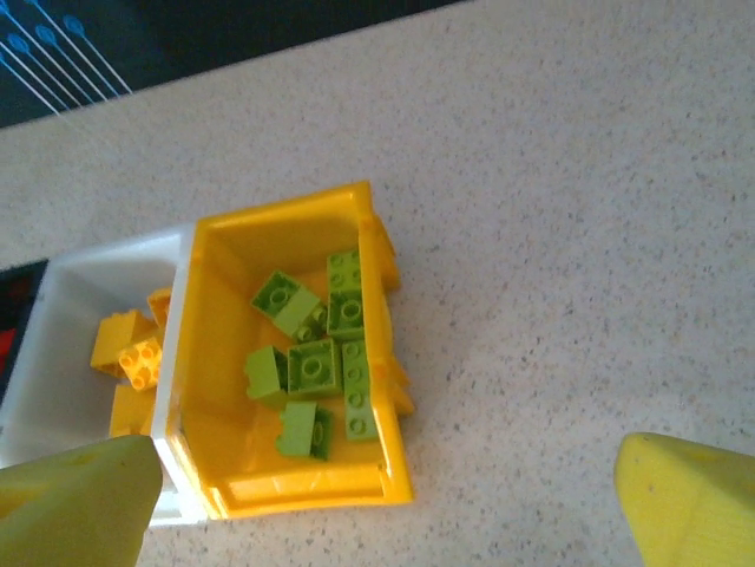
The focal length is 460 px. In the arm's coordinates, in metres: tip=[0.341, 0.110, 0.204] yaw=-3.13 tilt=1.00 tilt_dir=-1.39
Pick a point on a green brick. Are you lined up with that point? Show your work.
Green brick: at (360, 419)
Going straight down, the gripper lands at: (474, 515)
Offset right in the picture ≈ -0.061 m
Offset up in the picture ≈ 0.054 m
Picture right, in the arm's axes = (cos(yaw), sin(yaw)) = (cos(-3.13), sin(-3.13)) = (-1.000, -0.012)
Picture up, in the arm's axes = (-sin(yaw), cos(yaw)) = (0.012, -1.000)
Move = offset right · picture right + offset up · picture up = -0.061 · (-1.000, -0.012) + 0.054 · (0.012, -1.000) = (0.062, -0.053) m
Goal = tip + move = (0.341, 0.110) + (0.062, -0.053) = (0.403, 0.057) m
Distance to move = √(0.062² + (-0.053)²) = 0.082 m
Lined up (within 0.02 m)? 0.082 ≥ 0.02, so no
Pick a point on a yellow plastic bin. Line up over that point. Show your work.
Yellow plastic bin: at (221, 434)
Going straight down, the gripper lands at: (474, 515)
Offset right in the picture ≈ -0.138 m
Offset up in the picture ≈ 0.044 m
Picture right, in the arm's axes = (cos(yaw), sin(yaw)) = (cos(-3.13), sin(-3.13)) = (-1.000, -0.012)
Picture up, in the arm's axes = (-sin(yaw), cos(yaw)) = (0.012, -1.000)
Move = offset right · picture right + offset up · picture up = -0.138 · (-1.000, -0.012) + 0.044 · (0.012, -1.000) = (0.139, -0.042) m
Goal = tip + move = (0.341, 0.110) + (0.139, -0.042) = (0.480, 0.068) m
Distance to move = √(0.139² + (-0.042)²) = 0.145 m
Lined up already (within 0.02 m)? 0.145 ≥ 0.02, so no
